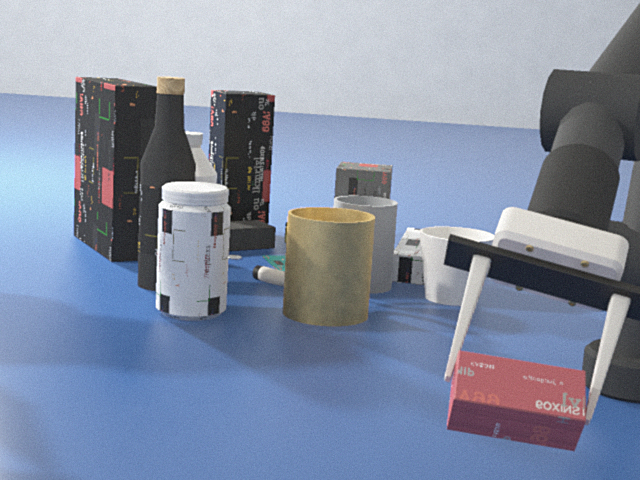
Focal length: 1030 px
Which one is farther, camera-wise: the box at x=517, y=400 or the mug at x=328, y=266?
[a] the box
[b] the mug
b
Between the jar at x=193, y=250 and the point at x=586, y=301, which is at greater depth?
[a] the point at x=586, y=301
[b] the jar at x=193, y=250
b
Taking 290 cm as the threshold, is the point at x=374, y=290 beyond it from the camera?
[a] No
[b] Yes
a
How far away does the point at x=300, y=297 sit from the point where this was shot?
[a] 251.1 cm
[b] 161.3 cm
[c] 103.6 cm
c
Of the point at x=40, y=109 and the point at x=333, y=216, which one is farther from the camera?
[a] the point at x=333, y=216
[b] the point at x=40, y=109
b
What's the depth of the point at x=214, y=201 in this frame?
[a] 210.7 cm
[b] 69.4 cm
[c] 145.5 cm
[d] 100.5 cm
d
